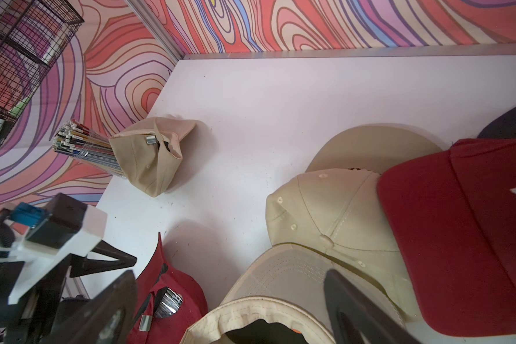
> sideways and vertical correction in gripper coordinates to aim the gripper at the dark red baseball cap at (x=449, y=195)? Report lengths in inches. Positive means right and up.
[8.5, -0.8]
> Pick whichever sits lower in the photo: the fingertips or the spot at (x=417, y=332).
the spot at (x=417, y=332)
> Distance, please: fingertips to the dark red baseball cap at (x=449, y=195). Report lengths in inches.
9.5
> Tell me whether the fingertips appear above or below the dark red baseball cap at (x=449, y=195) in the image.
below
